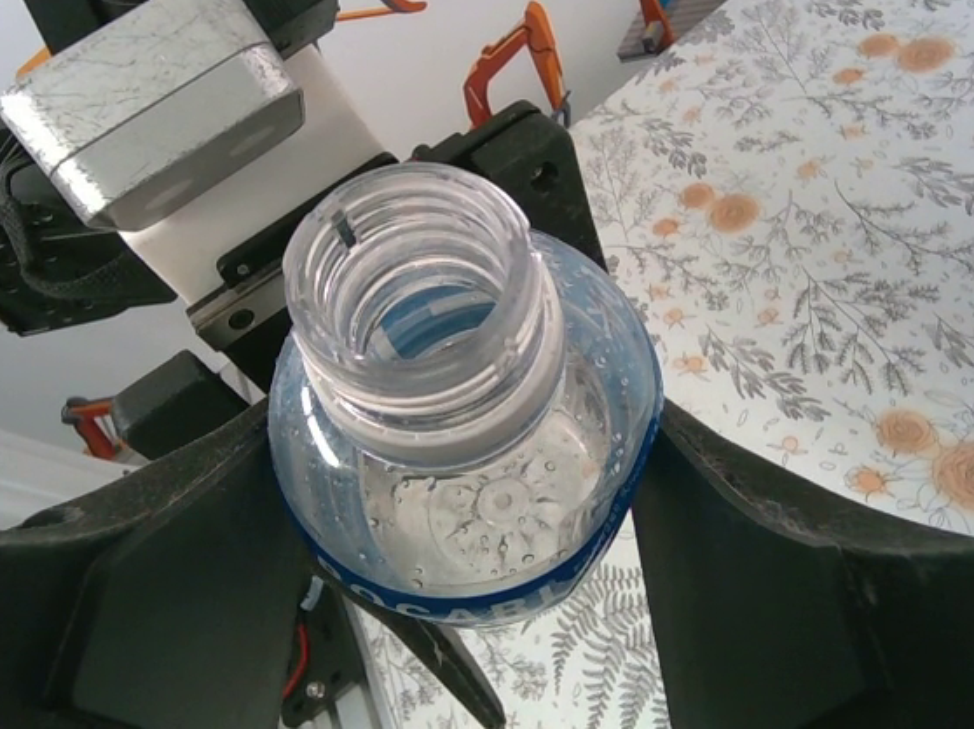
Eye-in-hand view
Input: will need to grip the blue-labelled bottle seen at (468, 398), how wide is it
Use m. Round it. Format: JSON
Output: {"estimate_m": 0.06}
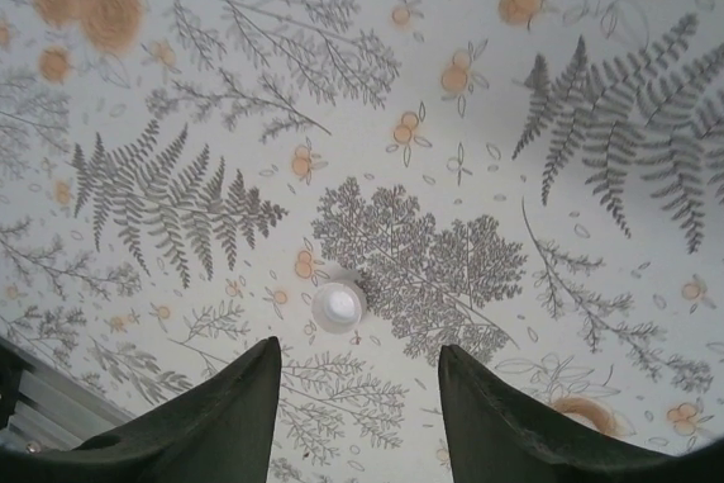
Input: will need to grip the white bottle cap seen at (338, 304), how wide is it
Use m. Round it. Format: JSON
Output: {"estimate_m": 0.03}
